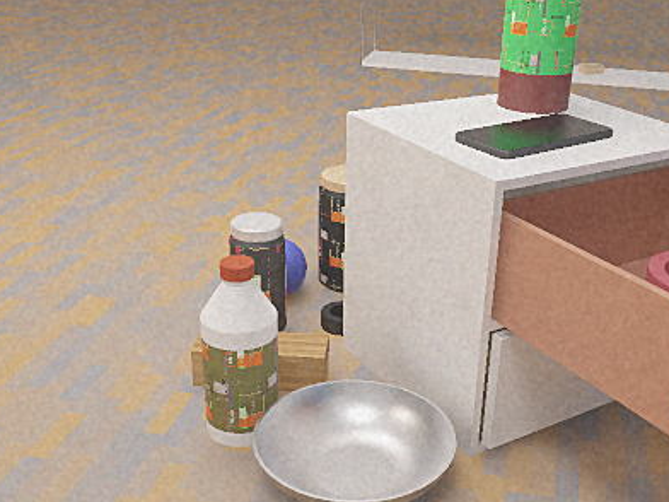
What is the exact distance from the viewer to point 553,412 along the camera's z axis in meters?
0.794

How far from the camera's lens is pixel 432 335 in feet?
2.585

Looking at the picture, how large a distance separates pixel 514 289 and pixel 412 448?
0.603 ft

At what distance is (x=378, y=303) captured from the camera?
2.848 ft

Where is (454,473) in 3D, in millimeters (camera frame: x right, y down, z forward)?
(108, 200, 750)

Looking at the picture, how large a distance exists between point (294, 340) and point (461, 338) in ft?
0.680

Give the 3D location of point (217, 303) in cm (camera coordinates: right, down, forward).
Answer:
(-10.2, 4.6, 74.8)

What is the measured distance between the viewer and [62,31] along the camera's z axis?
9.056ft

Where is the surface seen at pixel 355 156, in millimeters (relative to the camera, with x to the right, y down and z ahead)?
(22, -95, 851)

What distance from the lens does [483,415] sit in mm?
766

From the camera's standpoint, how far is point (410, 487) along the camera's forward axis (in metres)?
0.720

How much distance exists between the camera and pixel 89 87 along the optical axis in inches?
81.50

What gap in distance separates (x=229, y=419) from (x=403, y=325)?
19.1 centimetres

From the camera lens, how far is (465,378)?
0.754 meters

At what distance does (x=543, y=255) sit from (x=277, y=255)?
1.173ft

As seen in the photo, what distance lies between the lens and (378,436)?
79.0 centimetres
